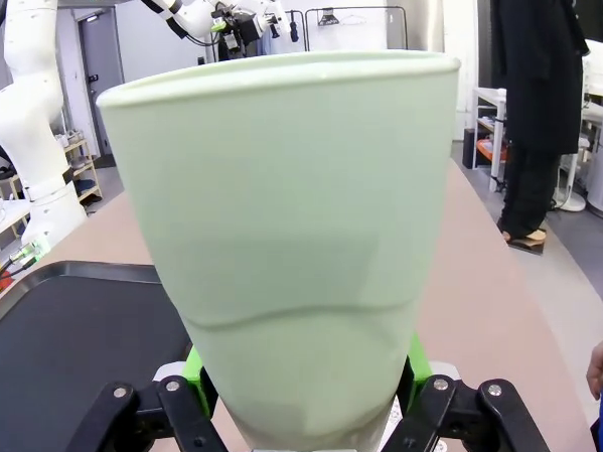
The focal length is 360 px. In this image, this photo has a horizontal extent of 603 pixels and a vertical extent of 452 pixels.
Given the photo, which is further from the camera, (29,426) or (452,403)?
(29,426)

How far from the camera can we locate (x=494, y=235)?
0.375 m

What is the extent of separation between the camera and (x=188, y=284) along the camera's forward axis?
74 millimetres

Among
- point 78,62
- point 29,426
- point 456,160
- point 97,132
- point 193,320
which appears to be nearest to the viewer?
point 193,320

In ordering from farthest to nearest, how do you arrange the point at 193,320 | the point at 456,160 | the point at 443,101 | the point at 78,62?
the point at 78,62, the point at 456,160, the point at 193,320, the point at 443,101

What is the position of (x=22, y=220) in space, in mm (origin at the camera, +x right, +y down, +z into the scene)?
(-841, -20, 878)

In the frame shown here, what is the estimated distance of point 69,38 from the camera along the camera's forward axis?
358.5 cm

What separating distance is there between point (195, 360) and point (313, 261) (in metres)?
0.068

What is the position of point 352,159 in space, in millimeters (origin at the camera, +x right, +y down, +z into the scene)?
(8, -11, 59)

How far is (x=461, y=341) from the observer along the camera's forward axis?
9.66 inches

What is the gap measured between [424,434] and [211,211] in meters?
0.072

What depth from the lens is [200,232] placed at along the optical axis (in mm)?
65

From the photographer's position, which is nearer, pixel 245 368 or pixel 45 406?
pixel 245 368

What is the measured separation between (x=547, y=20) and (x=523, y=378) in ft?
5.864

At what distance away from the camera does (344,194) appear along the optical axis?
0.204 feet

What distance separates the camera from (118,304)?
310 mm

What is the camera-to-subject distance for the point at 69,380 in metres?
0.227

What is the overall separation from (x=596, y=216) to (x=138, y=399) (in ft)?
9.670

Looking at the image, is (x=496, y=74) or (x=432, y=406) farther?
(x=496, y=74)

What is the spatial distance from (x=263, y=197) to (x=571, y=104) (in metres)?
1.954

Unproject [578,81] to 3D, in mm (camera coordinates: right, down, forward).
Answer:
(1348, -717, 1318)

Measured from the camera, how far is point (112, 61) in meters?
3.901

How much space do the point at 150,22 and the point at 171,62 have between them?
55.7 centimetres
